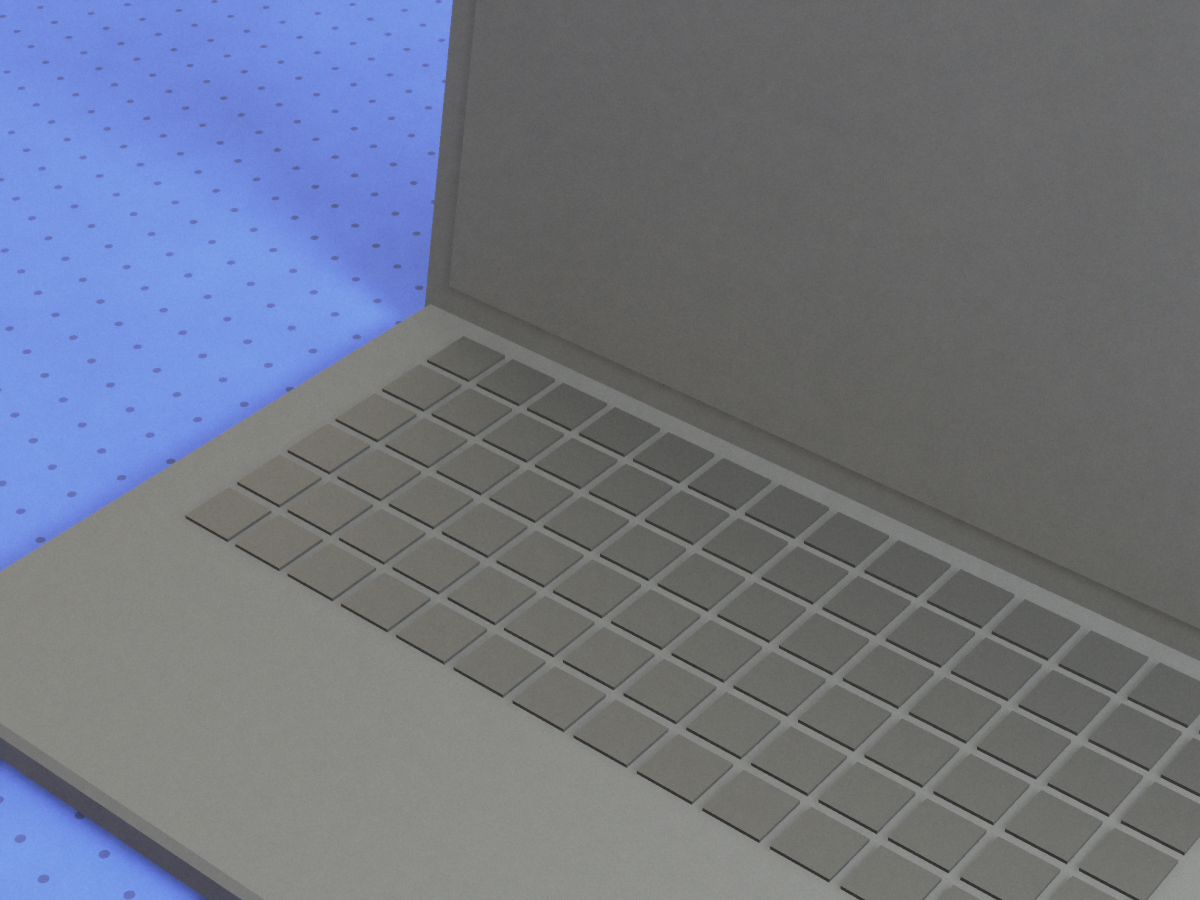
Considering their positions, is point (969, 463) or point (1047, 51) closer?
point (1047, 51)

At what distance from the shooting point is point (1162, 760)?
1.803ft

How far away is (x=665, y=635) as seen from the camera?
1.913 feet

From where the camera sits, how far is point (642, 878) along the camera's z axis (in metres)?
0.519

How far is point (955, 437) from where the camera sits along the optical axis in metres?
0.602

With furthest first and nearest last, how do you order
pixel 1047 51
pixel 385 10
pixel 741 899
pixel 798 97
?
pixel 385 10
pixel 798 97
pixel 1047 51
pixel 741 899

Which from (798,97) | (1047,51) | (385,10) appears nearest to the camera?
(1047,51)

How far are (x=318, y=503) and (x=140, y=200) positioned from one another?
0.197m

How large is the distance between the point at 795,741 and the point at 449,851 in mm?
87

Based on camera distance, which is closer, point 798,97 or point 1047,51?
point 1047,51

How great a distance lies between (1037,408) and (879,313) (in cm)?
4.9

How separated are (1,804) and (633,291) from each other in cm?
22.2

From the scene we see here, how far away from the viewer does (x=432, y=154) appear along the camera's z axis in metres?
0.805

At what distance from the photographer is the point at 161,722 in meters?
0.558

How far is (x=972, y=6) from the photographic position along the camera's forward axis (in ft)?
1.839

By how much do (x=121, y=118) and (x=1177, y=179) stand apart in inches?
16.40

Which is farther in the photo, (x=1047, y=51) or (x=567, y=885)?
(x=1047, y=51)

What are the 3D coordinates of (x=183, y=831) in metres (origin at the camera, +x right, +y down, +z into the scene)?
(-0.094, 0.086, 0.529)

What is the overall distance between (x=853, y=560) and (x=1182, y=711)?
3.67 inches

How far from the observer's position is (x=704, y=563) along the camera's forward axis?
606 millimetres

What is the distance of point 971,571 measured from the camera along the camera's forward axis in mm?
606

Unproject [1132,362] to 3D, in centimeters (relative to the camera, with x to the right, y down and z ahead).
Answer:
(12.8, -2.1, 56.3)

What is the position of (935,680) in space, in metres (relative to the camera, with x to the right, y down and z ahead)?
(0.082, 0.056, 0.572)
